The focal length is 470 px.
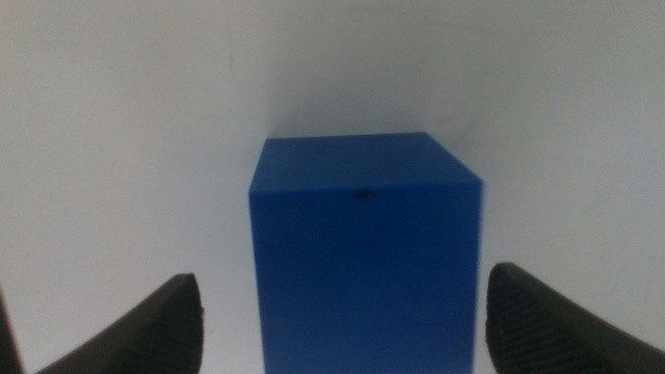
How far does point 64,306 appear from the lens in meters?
0.168

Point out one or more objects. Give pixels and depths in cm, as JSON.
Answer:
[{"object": "blue cube", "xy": [363, 249], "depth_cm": 11.0}]

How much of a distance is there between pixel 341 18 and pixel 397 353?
98 millimetres

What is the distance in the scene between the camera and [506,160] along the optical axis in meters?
0.160

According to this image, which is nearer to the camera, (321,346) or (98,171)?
(321,346)

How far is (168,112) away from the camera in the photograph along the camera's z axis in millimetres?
151

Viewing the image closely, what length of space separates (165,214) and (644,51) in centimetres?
16.6

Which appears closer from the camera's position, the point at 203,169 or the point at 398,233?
the point at 398,233

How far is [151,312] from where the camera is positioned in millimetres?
97

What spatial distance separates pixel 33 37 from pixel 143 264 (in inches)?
3.14

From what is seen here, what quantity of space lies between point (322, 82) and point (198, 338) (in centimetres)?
8.4

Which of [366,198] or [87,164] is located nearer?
[366,198]

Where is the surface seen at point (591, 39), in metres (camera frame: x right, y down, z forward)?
(0.082, -0.046, 0.149)

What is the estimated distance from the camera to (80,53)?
0.145m

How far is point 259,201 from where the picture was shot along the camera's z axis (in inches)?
4.17

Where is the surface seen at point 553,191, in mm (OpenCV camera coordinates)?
(76, 2, 163)

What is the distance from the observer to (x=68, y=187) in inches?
6.16

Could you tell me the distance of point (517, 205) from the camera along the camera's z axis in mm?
164
